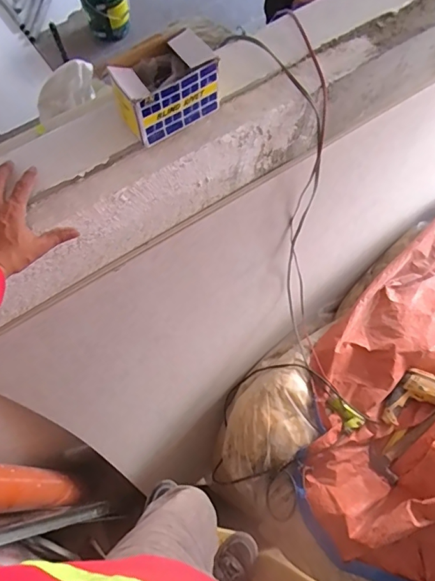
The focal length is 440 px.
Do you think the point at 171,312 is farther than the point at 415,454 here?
No

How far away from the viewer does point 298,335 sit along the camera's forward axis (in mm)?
1439

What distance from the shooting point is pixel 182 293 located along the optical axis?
3.319 ft

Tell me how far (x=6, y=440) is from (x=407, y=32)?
1.24 m

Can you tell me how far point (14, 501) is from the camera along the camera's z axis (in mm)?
1067

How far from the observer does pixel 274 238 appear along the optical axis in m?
1.05

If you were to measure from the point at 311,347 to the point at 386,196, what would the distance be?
505 millimetres

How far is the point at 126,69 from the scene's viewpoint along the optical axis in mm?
598

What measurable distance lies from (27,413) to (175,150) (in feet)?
2.47

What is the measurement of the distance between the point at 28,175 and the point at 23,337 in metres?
0.30

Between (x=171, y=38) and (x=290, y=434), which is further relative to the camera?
(x=290, y=434)

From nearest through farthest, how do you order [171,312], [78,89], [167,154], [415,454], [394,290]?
[167,154] → [171,312] → [415,454] → [394,290] → [78,89]

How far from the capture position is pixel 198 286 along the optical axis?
103.2cm

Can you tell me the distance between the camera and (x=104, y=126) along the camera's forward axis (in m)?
0.67

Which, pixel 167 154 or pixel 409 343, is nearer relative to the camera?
pixel 167 154

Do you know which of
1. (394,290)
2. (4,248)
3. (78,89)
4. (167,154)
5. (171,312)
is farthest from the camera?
(78,89)

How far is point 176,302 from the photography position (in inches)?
40.44

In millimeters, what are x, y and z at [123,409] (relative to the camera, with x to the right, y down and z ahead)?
(-266, 337, 1239)

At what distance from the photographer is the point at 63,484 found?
1.39m

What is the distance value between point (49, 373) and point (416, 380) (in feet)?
3.35

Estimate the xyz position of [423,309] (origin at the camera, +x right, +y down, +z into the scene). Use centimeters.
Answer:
(63.7, 6.0, 135.2)

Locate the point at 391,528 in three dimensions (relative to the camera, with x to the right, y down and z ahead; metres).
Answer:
(0.434, 0.593, 1.088)

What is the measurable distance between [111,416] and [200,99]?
903 mm
